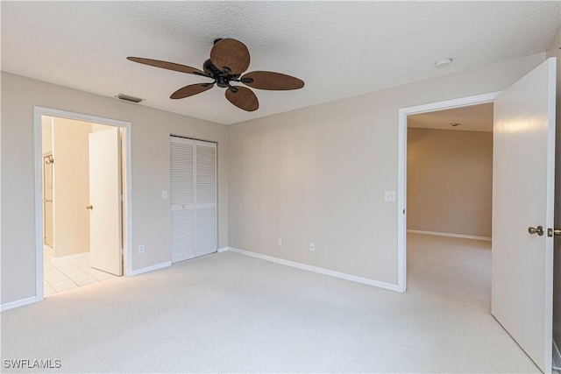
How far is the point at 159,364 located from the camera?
6.10 ft

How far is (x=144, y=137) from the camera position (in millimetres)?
3848

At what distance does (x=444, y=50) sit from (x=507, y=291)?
2.08 metres

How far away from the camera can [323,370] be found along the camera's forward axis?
70.9 inches

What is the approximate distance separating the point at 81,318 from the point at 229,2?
2942 mm

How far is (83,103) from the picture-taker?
10.6 ft

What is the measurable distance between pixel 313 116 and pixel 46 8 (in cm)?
290

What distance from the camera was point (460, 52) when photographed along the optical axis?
2.31 metres

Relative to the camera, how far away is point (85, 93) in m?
3.24

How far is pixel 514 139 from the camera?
215 cm

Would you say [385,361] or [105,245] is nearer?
[385,361]

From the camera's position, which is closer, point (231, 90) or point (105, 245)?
point (231, 90)

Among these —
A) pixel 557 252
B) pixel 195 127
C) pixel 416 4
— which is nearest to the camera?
pixel 416 4

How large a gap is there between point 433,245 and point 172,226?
4.99m

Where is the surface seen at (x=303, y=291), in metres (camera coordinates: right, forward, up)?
(0.27, 3.14, -1.22)

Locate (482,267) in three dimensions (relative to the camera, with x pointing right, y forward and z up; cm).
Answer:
(299, 398, -119)

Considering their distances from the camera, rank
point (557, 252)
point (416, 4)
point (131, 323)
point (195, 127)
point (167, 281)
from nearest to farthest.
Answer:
point (416, 4) → point (557, 252) → point (131, 323) → point (167, 281) → point (195, 127)

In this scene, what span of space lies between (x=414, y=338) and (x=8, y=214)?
13.0 feet

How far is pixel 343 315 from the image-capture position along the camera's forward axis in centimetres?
254

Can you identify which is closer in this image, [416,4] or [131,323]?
[416,4]

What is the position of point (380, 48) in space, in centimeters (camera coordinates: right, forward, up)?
(83, 223, 115)

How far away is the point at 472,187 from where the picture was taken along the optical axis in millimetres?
6164

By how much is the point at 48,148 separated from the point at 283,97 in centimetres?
485
